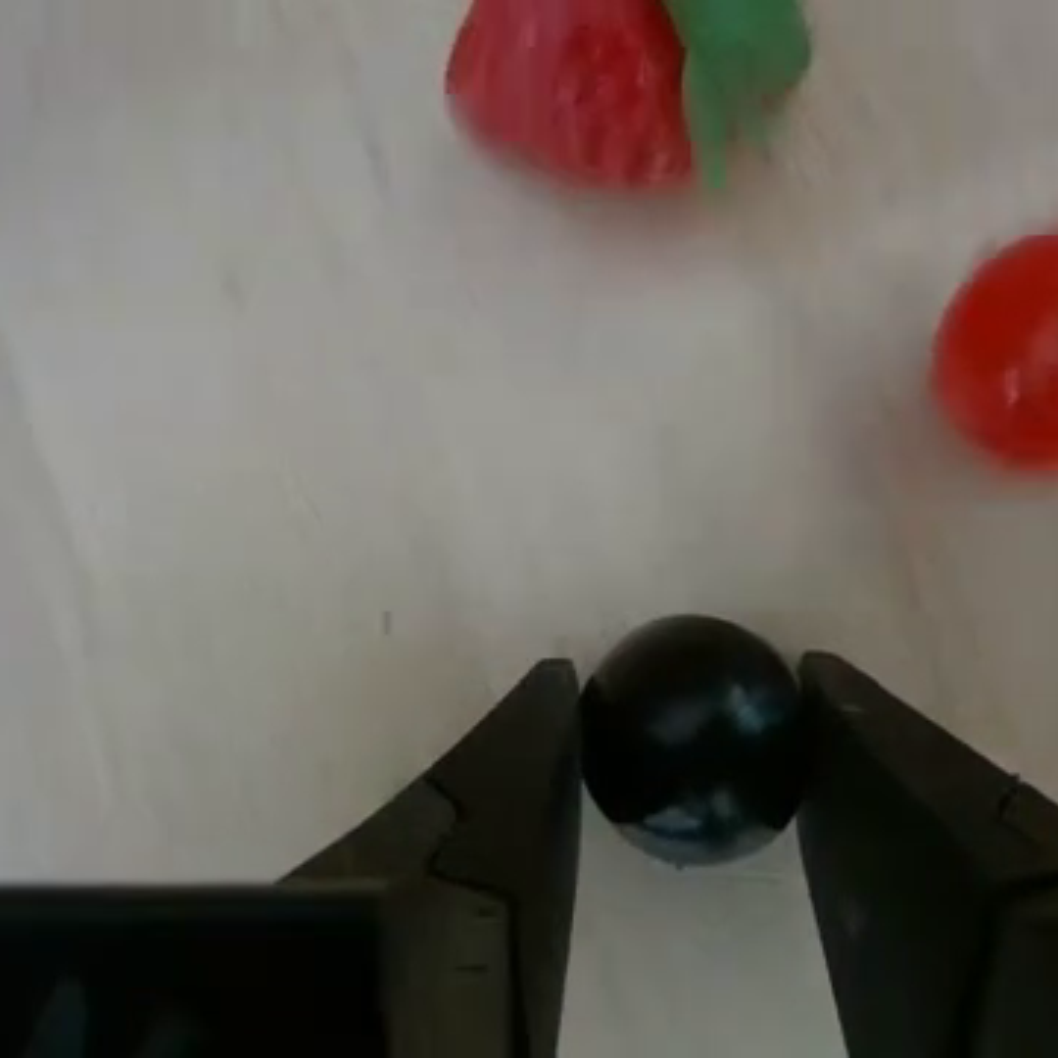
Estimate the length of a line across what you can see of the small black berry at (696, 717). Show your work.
Physical span ≈ 2.4 cm
Edges: (696, 615), (696, 865)
Apparent span = 865 − 615 = 250 px
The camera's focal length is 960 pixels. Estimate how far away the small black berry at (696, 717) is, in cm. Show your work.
Distance from the camera = focal length × physical span ÷ apparent span = 960 × 2.4 ÷ 250 = 9.2 cm
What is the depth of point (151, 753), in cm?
11.7
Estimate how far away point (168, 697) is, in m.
0.12
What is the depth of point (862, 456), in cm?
10.2
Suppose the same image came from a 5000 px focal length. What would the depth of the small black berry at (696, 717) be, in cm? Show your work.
Distance from the camera = focal length × physical span ÷ apparent span = 5000 × 2.4 ÷ 250 = 48.0 cm
